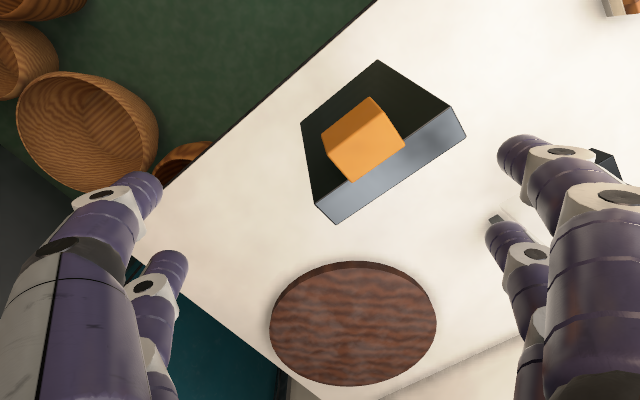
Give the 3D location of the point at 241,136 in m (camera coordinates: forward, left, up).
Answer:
(0.597, 0.154, 0.125)

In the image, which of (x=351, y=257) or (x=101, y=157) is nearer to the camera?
(x=351, y=257)

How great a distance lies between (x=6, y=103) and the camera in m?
1.457

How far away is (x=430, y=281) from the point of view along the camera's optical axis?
2.499ft

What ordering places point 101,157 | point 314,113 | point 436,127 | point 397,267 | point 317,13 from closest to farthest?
point 436,127 → point 314,113 → point 397,267 → point 317,13 → point 101,157

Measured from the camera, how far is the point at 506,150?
176 millimetres

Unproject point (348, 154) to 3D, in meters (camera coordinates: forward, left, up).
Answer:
(0.223, -0.021, 0.033)

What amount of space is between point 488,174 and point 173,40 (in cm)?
138.9

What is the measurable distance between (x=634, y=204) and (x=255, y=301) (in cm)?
78.7

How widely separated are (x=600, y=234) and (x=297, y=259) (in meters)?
0.673

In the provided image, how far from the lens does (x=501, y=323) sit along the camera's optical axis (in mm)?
828

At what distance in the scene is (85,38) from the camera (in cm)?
133.9

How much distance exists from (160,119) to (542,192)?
1.672 metres

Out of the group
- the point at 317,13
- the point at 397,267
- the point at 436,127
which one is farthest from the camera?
the point at 317,13

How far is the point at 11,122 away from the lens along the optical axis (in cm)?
149.7

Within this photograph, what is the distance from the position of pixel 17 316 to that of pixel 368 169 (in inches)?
7.85

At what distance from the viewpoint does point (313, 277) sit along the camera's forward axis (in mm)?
717

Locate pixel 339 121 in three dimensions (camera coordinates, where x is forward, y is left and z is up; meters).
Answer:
(0.244, -0.016, 0.063)

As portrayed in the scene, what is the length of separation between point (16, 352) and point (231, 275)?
0.720 m

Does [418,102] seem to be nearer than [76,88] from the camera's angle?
Yes

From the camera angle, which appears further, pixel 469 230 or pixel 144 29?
pixel 144 29

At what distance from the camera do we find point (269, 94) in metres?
0.582

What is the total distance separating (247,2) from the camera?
4.212ft
